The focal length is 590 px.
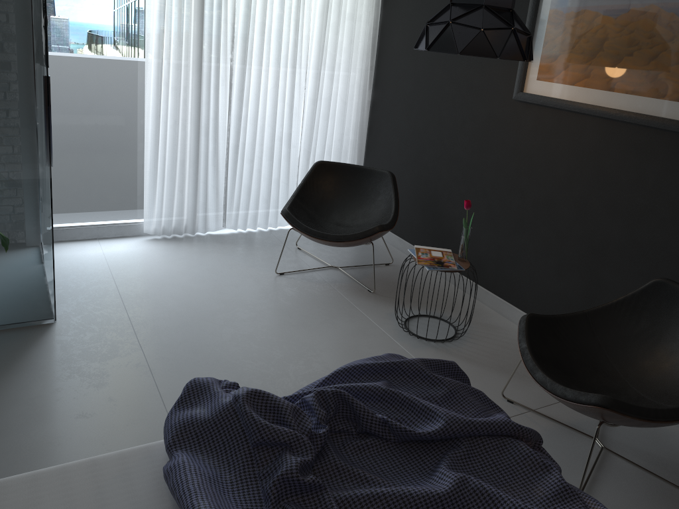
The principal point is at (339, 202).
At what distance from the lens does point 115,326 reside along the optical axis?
3104 millimetres

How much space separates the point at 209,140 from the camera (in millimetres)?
4400

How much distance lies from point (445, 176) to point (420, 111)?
556mm

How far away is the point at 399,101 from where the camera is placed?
15.1 ft

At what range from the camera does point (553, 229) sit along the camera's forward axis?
11.0 feet

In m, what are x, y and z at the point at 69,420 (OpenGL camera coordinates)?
(-1.09, -0.88, -2.36)

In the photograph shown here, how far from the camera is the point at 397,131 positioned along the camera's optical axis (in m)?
4.63

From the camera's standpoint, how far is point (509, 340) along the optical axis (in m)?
3.40

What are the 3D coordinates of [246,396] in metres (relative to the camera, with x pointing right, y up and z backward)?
(-0.24, -0.51, -1.55)

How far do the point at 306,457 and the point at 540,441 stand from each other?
734 millimetres

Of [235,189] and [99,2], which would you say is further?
[235,189]

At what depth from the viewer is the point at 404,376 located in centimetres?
181

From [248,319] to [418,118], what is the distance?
2005mm

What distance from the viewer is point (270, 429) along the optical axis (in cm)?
147

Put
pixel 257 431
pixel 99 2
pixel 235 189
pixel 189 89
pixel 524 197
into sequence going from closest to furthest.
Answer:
pixel 257 431
pixel 524 197
pixel 99 2
pixel 189 89
pixel 235 189

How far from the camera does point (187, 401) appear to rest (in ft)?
5.37

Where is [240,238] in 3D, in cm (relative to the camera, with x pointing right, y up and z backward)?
(-77, -28, -457)

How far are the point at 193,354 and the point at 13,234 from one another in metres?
1.05

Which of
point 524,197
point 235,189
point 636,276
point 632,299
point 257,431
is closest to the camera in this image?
point 257,431

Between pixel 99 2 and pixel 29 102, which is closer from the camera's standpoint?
pixel 29 102

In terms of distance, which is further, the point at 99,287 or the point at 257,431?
the point at 99,287

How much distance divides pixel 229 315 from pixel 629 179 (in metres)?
2.25

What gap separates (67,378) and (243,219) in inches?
86.9
